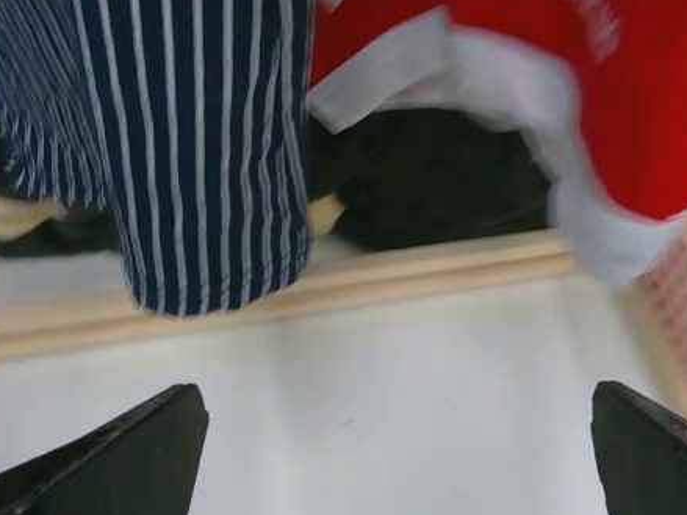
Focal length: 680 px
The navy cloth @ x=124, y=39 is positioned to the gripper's left.
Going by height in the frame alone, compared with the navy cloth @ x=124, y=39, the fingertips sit lower.
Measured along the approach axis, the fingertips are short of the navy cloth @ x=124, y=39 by 5.9 centimetres.
